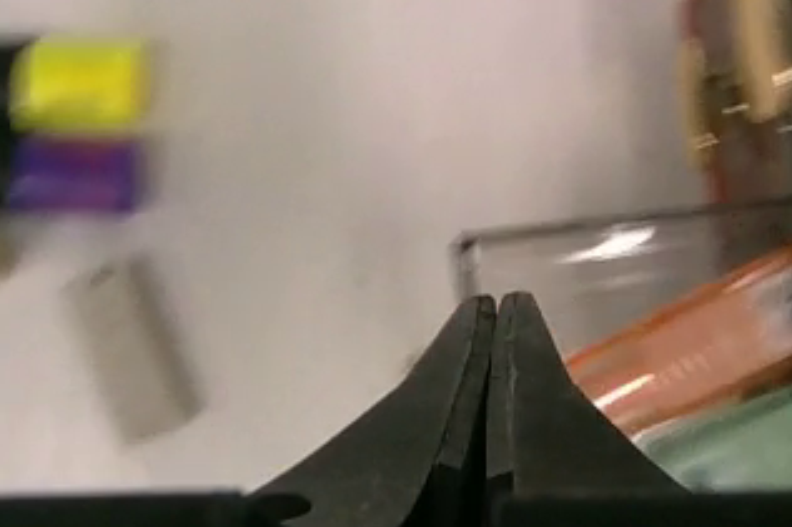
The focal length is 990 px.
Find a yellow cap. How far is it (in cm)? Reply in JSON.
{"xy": [71, 84], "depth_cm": 30.7}
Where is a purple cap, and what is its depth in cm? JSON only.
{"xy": [61, 176], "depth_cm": 30.2}
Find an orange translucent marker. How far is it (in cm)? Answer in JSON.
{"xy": [750, 327], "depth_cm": 23.2}
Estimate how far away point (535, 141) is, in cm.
33.0
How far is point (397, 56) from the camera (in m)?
0.33
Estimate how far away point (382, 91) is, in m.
0.33
